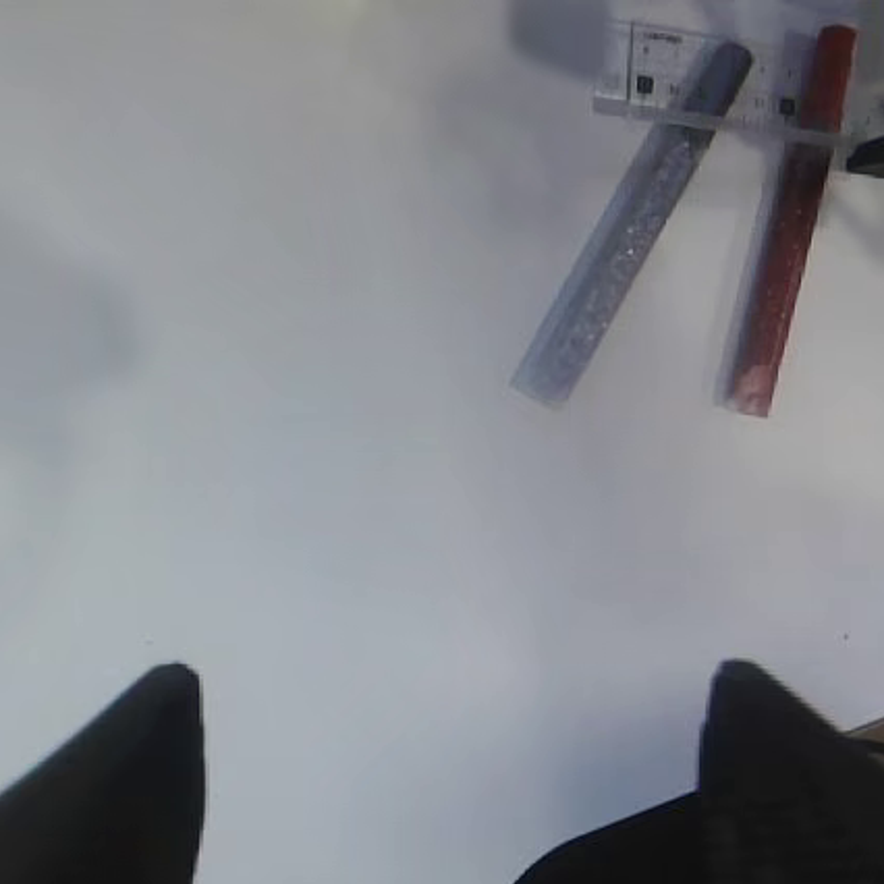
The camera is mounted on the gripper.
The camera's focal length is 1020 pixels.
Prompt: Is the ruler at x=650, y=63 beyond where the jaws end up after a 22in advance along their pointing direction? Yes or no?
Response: No

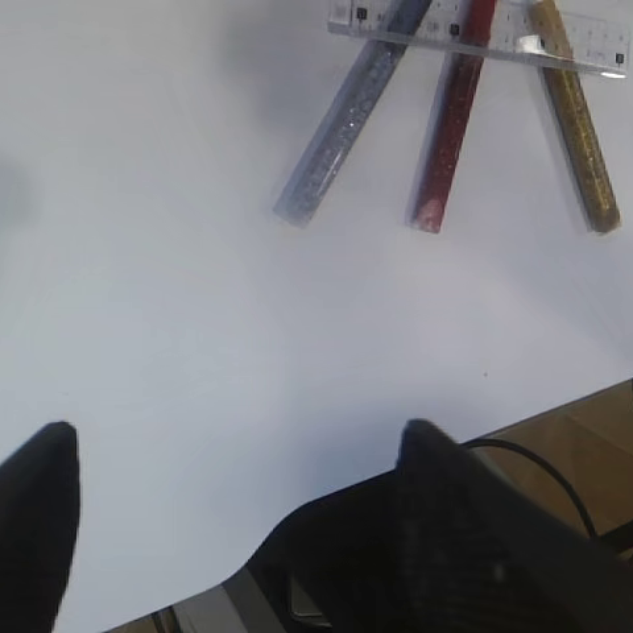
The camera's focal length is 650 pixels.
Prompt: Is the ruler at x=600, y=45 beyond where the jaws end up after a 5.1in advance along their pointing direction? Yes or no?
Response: Yes

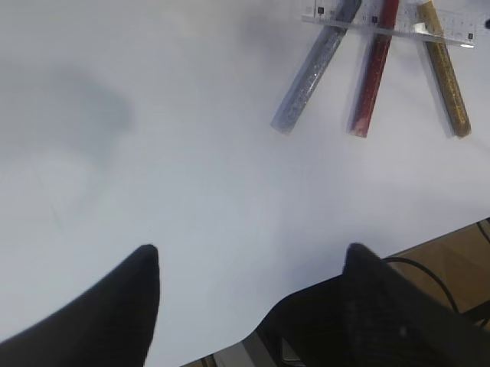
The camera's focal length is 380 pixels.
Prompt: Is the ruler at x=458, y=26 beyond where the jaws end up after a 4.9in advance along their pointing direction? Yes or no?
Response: Yes

